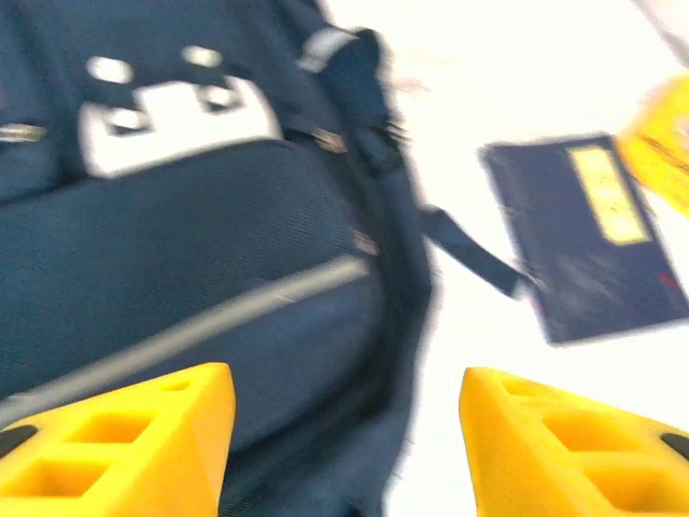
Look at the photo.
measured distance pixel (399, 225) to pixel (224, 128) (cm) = 13
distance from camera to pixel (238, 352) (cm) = 21
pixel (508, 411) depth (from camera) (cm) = 7
